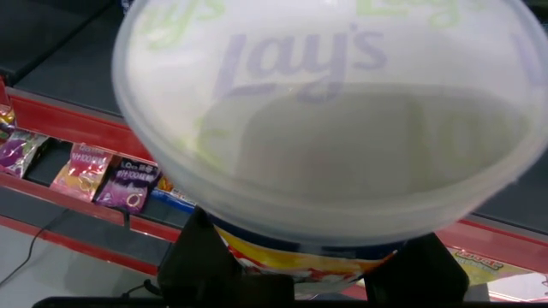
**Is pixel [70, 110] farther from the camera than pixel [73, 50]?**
No

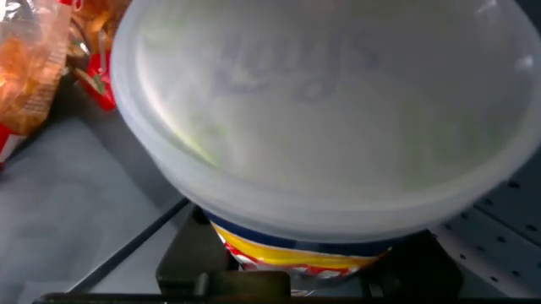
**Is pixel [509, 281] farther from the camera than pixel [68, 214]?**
No

